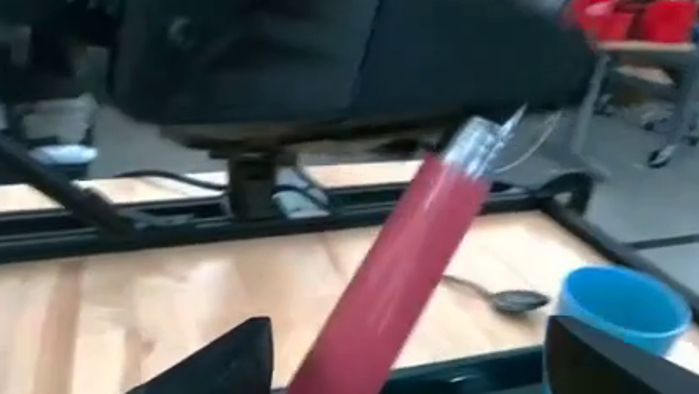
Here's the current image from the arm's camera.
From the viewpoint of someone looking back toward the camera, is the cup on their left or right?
left
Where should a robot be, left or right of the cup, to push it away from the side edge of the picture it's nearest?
right
